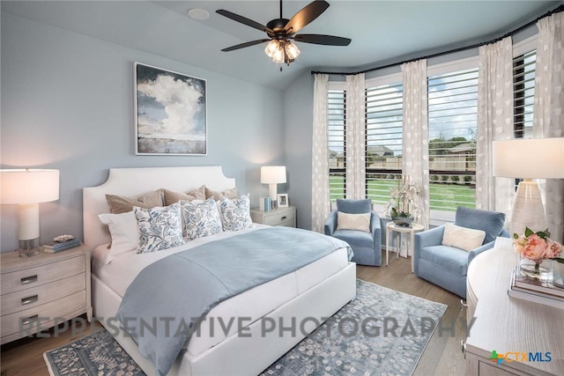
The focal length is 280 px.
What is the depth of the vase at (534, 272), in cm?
143.9
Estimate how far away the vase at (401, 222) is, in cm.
393.4
